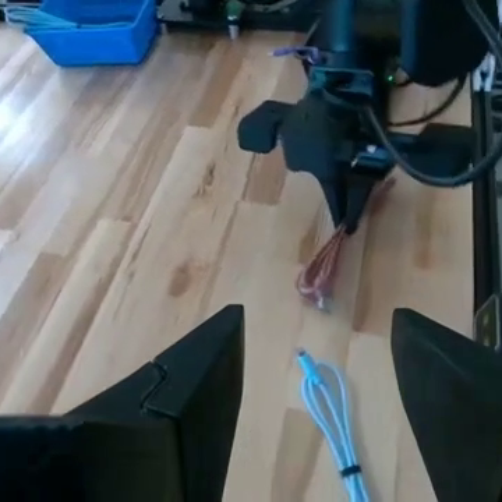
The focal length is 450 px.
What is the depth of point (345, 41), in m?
0.306
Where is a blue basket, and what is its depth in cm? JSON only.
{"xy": [95, 43], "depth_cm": 58.9}
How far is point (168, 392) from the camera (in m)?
0.065
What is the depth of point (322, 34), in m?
0.322
